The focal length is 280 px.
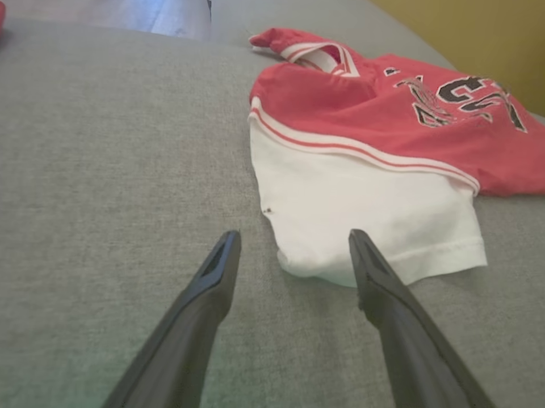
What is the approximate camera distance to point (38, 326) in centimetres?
9.2

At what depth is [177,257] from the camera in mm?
117

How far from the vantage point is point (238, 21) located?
0.549m

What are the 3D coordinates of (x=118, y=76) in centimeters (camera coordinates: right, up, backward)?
(-10.7, 8.8, -20.2)

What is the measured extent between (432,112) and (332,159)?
0.135 metres

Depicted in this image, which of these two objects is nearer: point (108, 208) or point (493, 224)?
point (108, 208)

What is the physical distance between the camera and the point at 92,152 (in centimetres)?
14.6

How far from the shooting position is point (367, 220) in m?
0.138

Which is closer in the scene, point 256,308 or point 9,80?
point 256,308

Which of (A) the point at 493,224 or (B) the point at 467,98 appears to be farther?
(B) the point at 467,98

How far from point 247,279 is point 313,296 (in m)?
0.029

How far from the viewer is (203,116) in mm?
185

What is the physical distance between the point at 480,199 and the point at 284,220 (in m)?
0.152

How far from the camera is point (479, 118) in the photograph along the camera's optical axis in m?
0.212

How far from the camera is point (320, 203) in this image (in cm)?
14.6

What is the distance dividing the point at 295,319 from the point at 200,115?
0.139 metres

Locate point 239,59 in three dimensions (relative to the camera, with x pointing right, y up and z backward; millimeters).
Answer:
(-31, 140, -275)

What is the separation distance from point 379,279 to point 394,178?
0.336 ft

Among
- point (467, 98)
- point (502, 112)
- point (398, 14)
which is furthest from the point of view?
point (398, 14)

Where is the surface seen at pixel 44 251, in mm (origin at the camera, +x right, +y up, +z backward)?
(-87, -18, -109)

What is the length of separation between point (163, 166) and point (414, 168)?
0.484 feet

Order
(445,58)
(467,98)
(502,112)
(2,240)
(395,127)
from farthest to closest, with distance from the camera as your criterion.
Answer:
(445,58)
(467,98)
(502,112)
(395,127)
(2,240)

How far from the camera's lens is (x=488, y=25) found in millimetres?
627
